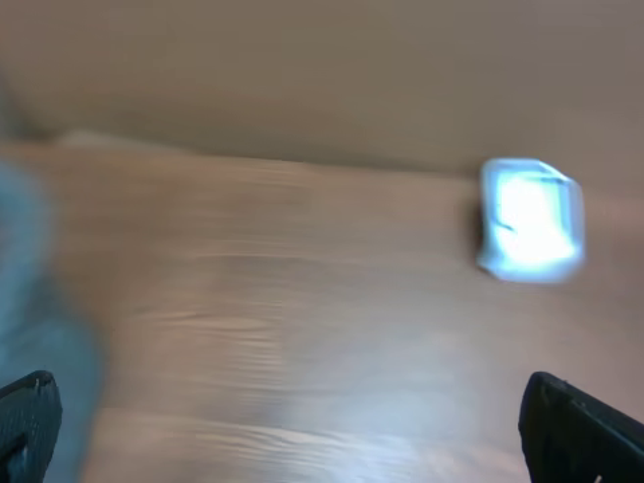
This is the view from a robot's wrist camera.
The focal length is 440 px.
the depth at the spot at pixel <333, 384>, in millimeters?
506
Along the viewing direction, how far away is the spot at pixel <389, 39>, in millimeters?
506
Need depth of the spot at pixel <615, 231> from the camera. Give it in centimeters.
64.9
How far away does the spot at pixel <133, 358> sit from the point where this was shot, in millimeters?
498
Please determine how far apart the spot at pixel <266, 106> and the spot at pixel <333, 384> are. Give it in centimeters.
38.4
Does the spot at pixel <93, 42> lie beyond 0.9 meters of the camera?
nope
